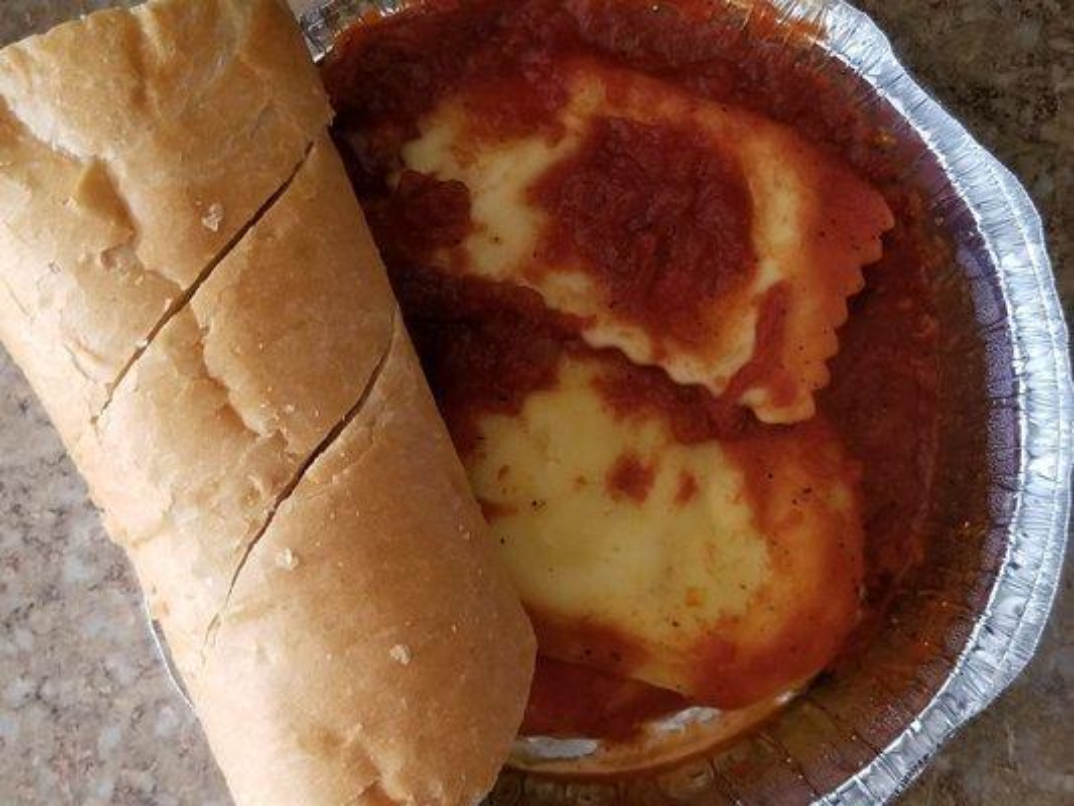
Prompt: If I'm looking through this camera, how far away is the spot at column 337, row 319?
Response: Around 30 centimetres

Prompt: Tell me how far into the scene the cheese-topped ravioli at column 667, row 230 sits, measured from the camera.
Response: Around 34 centimetres

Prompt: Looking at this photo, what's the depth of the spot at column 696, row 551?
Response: Around 34 centimetres

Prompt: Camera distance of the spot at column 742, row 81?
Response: Around 36 centimetres

